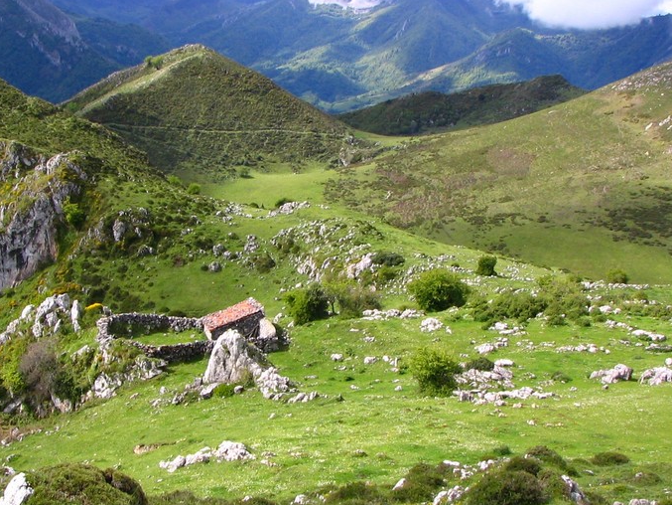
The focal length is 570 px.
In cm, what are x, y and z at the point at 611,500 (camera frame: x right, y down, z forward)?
(755, 681, 1575)

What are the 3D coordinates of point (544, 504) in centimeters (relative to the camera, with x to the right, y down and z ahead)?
(555, 673, 1524)

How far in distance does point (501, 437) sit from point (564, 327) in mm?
15989

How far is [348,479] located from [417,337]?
62.5 feet

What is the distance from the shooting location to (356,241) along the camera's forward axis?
5990 centimetres

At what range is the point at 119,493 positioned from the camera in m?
13.5

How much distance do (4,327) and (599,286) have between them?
57.0 meters

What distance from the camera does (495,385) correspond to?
29.8m

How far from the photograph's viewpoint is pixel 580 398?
27.1 meters

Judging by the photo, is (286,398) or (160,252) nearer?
(286,398)

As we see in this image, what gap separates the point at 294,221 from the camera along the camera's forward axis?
226 feet

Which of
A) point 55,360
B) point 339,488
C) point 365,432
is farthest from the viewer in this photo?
point 55,360

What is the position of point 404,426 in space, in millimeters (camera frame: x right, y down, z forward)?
(2966, 7616, 24766)

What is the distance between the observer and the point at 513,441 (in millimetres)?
21847

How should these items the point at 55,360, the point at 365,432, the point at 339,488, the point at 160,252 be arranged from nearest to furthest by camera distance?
1. the point at 339,488
2. the point at 365,432
3. the point at 55,360
4. the point at 160,252

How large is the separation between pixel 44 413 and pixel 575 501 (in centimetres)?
3799

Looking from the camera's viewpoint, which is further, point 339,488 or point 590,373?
point 590,373

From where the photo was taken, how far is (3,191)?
2838 inches

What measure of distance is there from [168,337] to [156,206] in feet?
96.0

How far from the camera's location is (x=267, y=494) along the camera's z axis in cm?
1876

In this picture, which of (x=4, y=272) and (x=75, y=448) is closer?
(x=75, y=448)

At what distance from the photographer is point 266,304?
54.3 m

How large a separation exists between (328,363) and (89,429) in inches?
603
